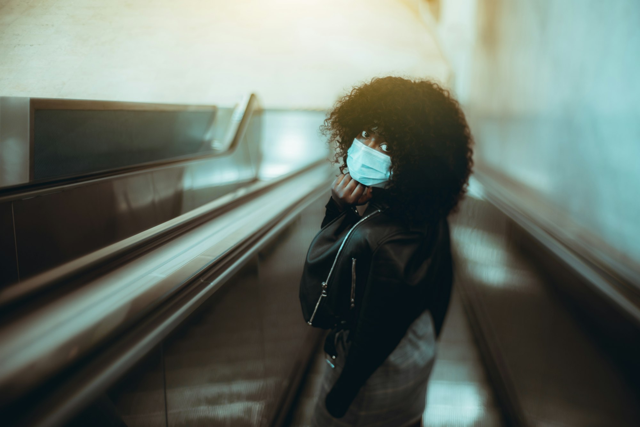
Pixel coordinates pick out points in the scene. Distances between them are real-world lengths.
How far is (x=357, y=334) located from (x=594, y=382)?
690 mm

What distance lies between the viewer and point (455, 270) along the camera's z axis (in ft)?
11.8

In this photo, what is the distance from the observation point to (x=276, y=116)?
17.6 feet

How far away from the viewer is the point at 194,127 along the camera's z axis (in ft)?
11.3

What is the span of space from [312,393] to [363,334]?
133 cm

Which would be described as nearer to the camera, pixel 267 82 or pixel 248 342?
pixel 248 342

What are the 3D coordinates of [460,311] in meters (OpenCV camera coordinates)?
(1.13, 0.79, 3.10)

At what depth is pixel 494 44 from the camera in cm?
377

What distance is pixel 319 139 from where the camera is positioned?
221 inches

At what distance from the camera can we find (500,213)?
7.85 feet

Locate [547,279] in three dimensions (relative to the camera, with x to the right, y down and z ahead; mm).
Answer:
(862, 251, 1464)

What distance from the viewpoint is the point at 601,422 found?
994 millimetres

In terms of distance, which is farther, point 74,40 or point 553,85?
point 553,85

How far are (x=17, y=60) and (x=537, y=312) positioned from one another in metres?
1.87

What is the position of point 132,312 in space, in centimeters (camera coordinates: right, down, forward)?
(-33, 17, 67)

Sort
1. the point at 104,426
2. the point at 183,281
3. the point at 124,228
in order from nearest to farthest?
the point at 104,426 → the point at 183,281 → the point at 124,228

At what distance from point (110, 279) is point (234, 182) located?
8.76 ft

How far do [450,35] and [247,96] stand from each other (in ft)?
10.2

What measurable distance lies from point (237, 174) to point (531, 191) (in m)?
2.49

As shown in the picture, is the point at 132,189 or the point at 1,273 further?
the point at 132,189

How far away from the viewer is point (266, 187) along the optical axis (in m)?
2.42

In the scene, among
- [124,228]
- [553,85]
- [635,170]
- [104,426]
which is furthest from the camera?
[553,85]

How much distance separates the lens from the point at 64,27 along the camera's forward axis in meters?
0.97
